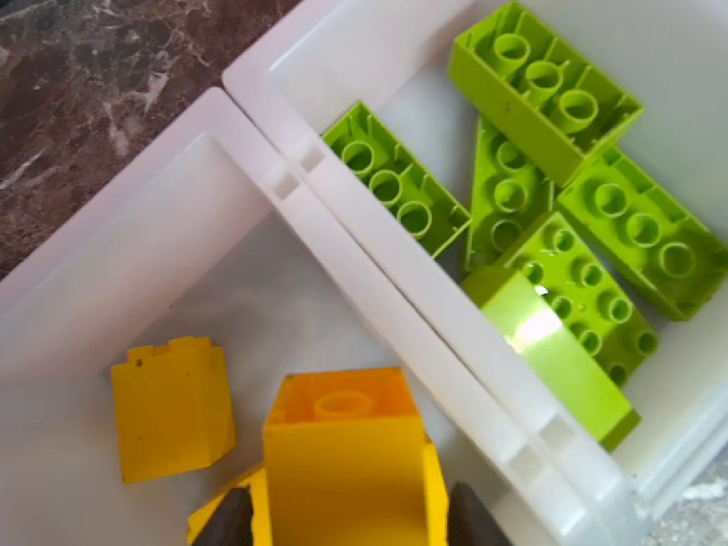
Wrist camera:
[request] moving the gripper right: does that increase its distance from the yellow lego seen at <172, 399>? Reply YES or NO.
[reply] YES
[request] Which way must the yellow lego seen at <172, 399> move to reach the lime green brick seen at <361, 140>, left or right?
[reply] right
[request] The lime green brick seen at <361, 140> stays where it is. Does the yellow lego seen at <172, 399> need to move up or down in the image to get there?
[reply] up
